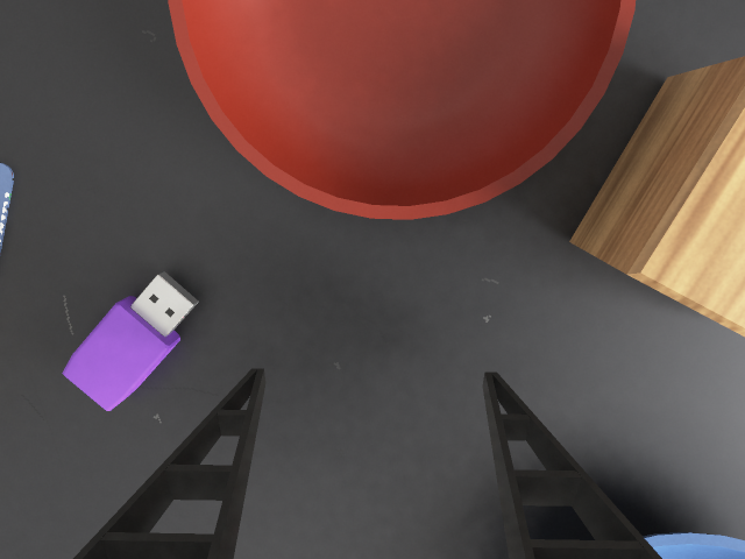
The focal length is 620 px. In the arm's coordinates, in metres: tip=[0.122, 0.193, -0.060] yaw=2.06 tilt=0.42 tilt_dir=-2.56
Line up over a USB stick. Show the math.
USB stick: at (129, 341)
Spot straight below the gripper: (376, 357)
Offset right in the image: about -0.062 m
Offset up in the image: about 0.006 m
Image right, in the arm's axes = (cos(yaw), sin(yaw)) = (cos(2.06), sin(2.06)) = (-0.470, 0.883)
Image up, in the arm's axes = (-sin(yaw), cos(yaw)) = (-0.883, -0.470)
Move = offset right * image right + offset up * image up = -0.062 * (-0.470, 0.883) + 0.006 * (-0.883, -0.470) = (0.024, -0.058) m
Target = tip + move = (0.122, 0.193) + (0.024, -0.058) = (0.146, 0.135) m
Length of the move = sqrt(0.024^2 + (-0.058)^2) = 0.063 m
Already lined up (within 0.02 m)? 0.063 >= 0.02, so no
